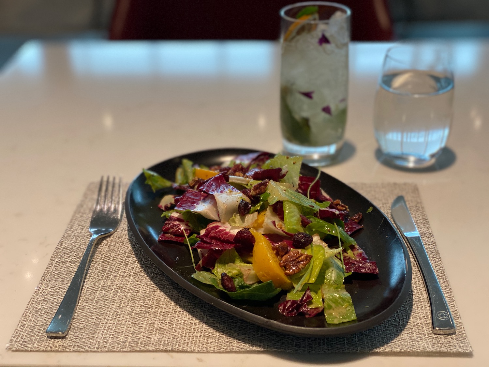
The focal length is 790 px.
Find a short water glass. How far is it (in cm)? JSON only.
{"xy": [413, 103], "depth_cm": 92.1}
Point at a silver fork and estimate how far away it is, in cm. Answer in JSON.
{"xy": [97, 230], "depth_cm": 85.2}
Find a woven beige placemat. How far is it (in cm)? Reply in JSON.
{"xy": [195, 323], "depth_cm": 72.5}
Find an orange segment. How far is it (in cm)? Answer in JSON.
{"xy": [268, 263], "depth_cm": 71.4}
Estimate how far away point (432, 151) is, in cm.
97.4
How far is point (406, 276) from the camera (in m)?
0.711
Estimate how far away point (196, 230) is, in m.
0.798
